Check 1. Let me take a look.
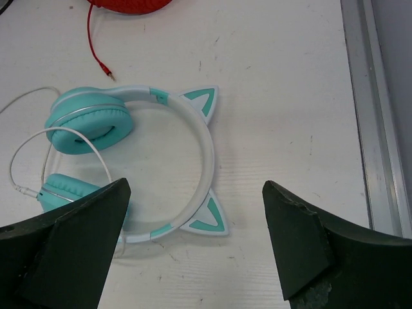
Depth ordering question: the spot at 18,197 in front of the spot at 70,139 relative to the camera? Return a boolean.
false

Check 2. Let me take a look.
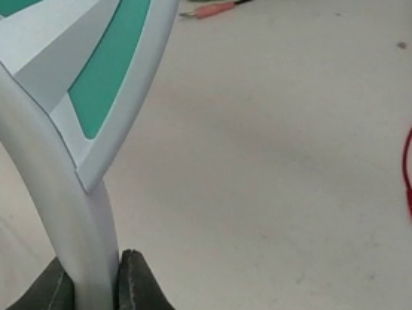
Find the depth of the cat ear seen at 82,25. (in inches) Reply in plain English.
I'd say 4 inches.

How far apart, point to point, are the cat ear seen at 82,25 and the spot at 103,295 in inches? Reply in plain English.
Approximately 2 inches.

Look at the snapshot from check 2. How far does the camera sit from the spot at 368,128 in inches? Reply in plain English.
18 inches, roughly.

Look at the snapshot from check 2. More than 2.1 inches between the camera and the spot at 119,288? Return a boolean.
true

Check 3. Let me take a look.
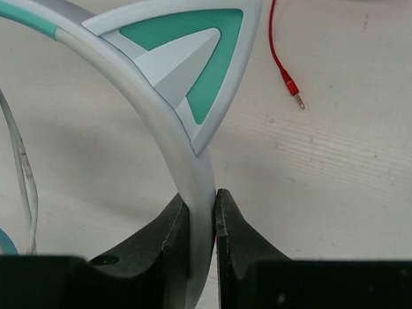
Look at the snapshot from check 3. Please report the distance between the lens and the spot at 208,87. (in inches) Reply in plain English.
I'd estimate 4 inches.

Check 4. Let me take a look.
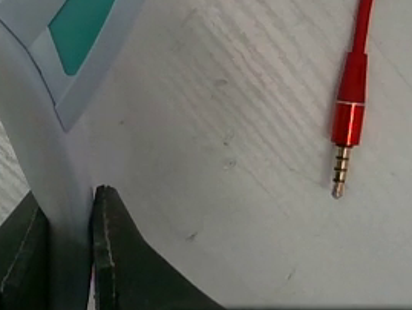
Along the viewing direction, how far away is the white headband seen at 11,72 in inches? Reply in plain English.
It's roughly 4 inches from the lens.

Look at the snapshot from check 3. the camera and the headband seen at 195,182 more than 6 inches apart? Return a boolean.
false

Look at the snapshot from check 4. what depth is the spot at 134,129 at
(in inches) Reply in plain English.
The camera is 6 inches from the spot at 134,129.

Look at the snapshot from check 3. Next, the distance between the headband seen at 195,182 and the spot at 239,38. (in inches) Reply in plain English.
Estimated: 2 inches.

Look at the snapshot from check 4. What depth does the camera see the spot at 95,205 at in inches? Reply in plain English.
It's 5 inches away.

